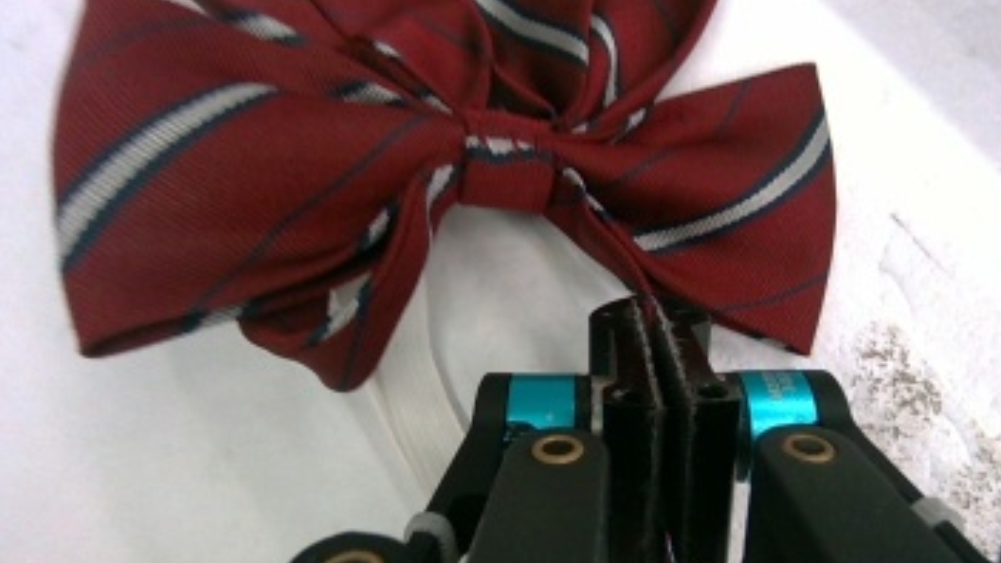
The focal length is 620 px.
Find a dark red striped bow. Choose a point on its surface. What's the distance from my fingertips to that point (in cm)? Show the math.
Where the fingertips would meet: pixel (628, 362), depth ~ 11.2 cm
Dark red striped bow: pixel (285, 120), depth ~ 9.2 cm
Forward = object depth - fingertip depth = 9.2 - 11.2 = -2.0 cm
Right of the fingertips ~ -5.3 cm
Down from the fingertips ~ -3.7 cm
Total distance = sqrt(forward**2 + right**2 + down**2) = sqrt((-2.0)**2 + (-5.3)**2 + (-3.7)**2) = 6.8 cm
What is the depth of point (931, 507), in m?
0.065
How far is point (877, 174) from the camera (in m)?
0.125
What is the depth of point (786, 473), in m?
0.065
